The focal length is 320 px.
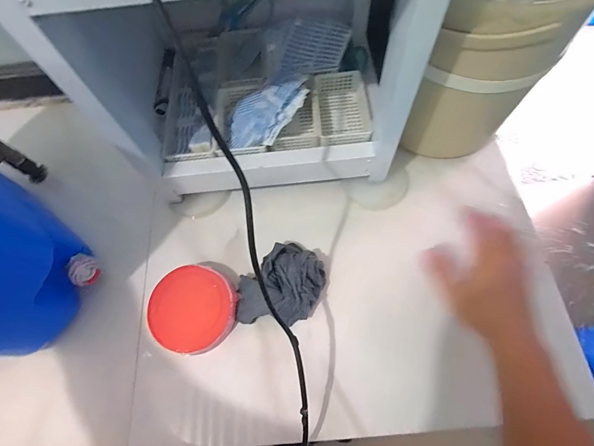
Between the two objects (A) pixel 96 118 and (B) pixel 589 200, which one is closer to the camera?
(A) pixel 96 118

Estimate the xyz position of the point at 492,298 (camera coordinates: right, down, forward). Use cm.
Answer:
(23.0, 8.9, 37.7)

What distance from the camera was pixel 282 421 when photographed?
405 millimetres

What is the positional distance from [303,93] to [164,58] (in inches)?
10.26

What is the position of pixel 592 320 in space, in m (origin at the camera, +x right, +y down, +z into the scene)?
(0.838, 0.277, 0.906)

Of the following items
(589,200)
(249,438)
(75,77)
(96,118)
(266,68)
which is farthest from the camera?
(589,200)

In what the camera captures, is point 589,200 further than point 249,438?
Yes

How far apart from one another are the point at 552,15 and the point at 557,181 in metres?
1.63

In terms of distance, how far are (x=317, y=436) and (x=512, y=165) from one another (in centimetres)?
188.0

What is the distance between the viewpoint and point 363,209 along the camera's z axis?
20.29 inches

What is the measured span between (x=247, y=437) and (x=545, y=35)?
565mm

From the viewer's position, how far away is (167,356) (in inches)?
17.07

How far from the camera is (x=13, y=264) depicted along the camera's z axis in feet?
1.26

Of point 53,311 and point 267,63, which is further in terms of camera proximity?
point 267,63

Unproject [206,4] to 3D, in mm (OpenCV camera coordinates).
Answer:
(-148, -356, 520)

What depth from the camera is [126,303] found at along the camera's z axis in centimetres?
48.2

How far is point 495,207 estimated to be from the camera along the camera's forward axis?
46.8 cm

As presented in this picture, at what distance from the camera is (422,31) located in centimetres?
27.9

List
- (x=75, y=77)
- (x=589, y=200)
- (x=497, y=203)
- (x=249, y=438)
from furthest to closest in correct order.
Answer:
(x=589, y=200)
(x=497, y=203)
(x=249, y=438)
(x=75, y=77)

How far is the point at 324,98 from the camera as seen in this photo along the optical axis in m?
0.52

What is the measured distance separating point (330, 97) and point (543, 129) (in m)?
2.01

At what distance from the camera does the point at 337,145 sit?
18.11 inches

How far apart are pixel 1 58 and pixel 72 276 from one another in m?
0.47
